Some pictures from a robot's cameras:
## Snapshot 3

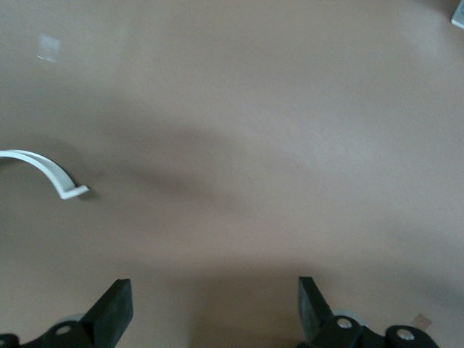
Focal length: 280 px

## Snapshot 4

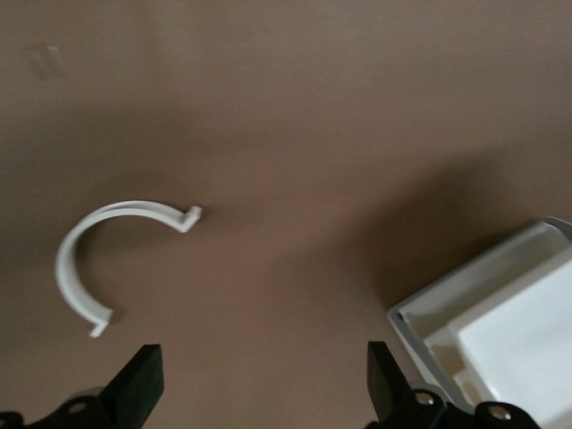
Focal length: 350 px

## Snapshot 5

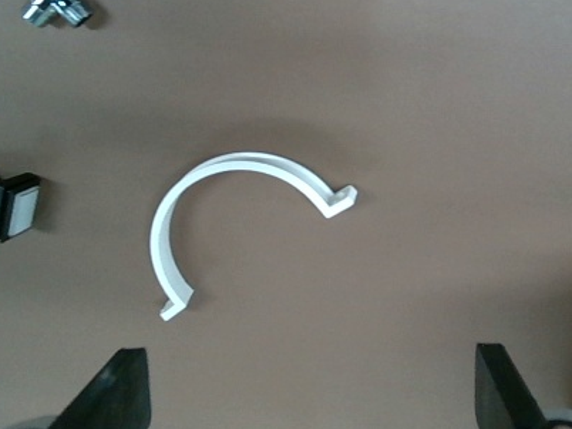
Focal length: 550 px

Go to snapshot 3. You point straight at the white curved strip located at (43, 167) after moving 24.4 cm left and 5.7 cm up.
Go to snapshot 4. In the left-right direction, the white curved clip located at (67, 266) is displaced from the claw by 23.2 cm left.
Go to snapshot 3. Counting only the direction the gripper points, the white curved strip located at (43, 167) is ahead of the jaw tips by 21.2 cm.
